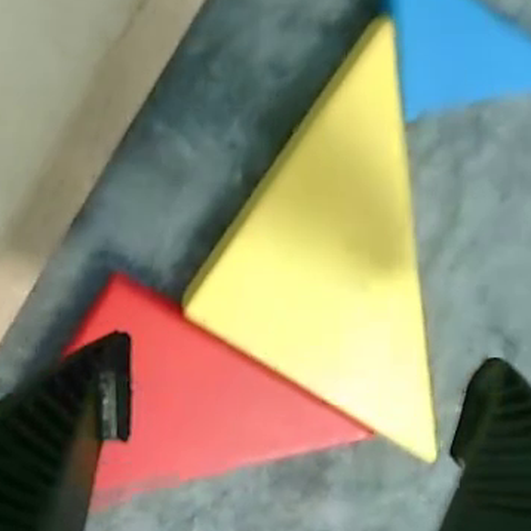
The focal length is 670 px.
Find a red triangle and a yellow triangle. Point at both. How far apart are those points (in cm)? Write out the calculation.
Red triangle: at (212, 413), depth ~ 14.4 cm
Yellow triangle: at (309, 285), depth ~ 13.7 cm
Difference across the image ~ 3.4 cm
Depth difference = 14.4 - 13.7 = 0.7 cm
Total distance = sqrt(difference across the image**2 + depth difference**2) = sqrt(3.4**2 + 0.7**2) = 3.5 cm
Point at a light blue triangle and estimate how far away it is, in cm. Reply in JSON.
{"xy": [463, 55], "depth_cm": 12.6}
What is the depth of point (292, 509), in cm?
16.1
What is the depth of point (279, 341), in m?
0.139
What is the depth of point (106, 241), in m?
0.143
